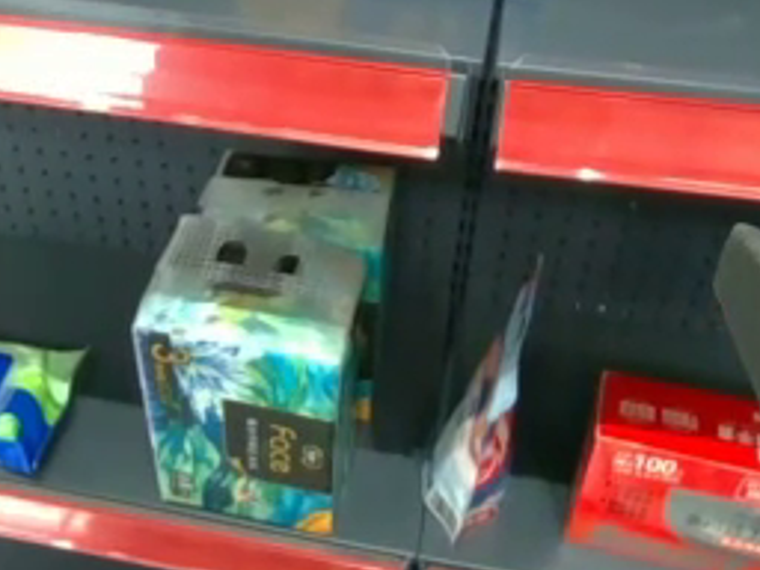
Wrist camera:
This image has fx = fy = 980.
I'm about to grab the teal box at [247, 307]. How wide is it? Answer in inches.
About 5.4 in.
